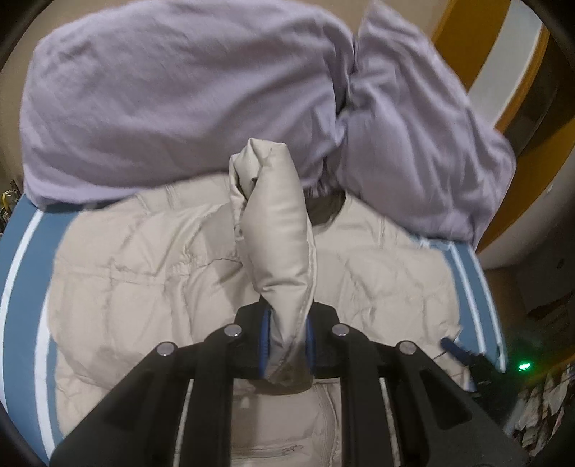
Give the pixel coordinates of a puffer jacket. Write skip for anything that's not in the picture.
(x=151, y=280)
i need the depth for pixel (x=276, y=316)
9.1 cm.
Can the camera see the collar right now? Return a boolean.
True
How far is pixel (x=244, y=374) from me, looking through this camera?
6.4 cm.
